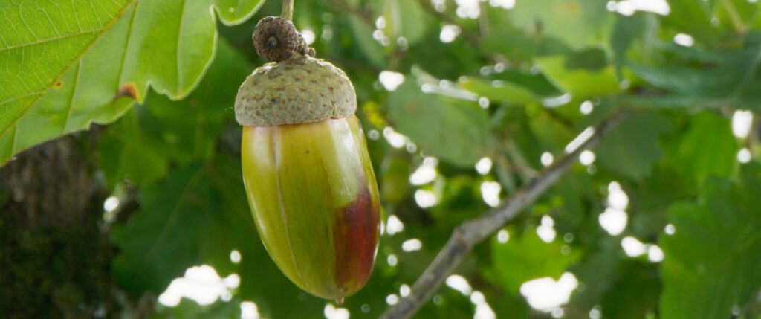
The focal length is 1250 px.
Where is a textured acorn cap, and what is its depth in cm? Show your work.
Pixel: (294, 94)
Opposite edges: (235, 100), (352, 86)
Size in pixels = √((352 − 235)² + (100 − 86)²) = 118 px
Physical size ≈ 1.5 cm
Depth = focal length × physical size / size in pixels = 1250 × 1.5 / 118 = 15.9 cm
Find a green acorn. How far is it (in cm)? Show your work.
Pixel: (308, 165)
Opposite edges: (274, 17), (338, 300)
Size in pixels = √((338 − 274)² + (300 − 17)²) = 290 px
Physical size ≈ 3.6 cm
Depth = focal length × physical size / size in pixels = 1250 × 3.6 / 290 = 15.5 cm
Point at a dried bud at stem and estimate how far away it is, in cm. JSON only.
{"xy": [279, 39], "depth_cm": 15.7}
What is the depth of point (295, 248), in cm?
15.6
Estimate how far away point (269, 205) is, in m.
0.156
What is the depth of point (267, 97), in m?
0.157
